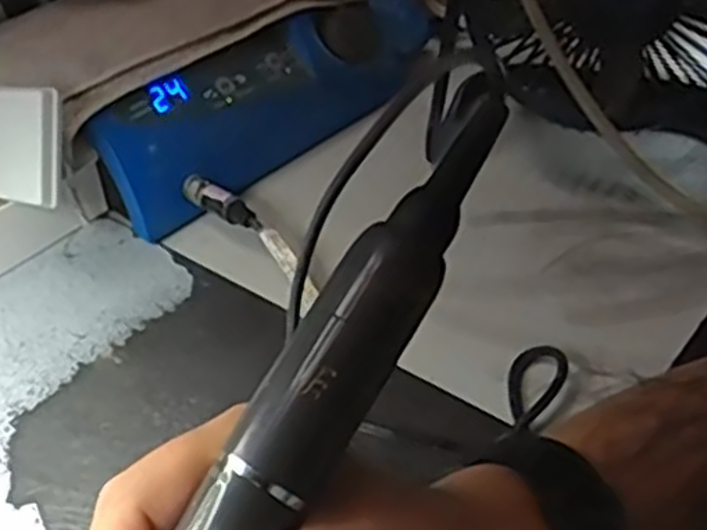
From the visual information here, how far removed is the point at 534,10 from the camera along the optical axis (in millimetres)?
490

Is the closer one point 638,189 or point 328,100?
point 638,189

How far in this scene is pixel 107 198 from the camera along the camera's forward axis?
1.735 ft

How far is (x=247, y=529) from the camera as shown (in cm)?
20.5

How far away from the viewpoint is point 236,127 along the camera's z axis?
1.766 ft

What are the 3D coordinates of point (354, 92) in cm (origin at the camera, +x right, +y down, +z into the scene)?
(-0.1, -11.3, 59.8)

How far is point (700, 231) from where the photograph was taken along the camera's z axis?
1.701 feet

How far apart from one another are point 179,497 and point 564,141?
1.305 feet

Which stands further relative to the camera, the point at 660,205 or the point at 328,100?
the point at 328,100

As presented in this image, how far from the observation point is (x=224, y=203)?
49.5cm

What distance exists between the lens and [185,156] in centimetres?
51.2

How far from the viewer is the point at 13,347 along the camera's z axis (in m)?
0.446

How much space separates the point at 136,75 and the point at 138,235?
0.300ft

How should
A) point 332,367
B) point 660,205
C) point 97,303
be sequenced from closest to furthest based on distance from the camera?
point 332,367 < point 97,303 < point 660,205

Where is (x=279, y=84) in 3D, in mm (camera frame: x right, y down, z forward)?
(-48, -112, 560)

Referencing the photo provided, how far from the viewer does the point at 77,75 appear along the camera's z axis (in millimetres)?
490

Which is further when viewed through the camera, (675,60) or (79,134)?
(675,60)

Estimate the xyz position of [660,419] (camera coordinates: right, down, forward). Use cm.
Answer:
(12.1, 6.2, 36.0)

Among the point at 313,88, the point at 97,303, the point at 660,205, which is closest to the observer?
the point at 97,303

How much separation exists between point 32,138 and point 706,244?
372 millimetres

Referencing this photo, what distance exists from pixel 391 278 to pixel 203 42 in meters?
0.344

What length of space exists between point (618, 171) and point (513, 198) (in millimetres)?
61

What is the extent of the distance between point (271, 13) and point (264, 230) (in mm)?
154
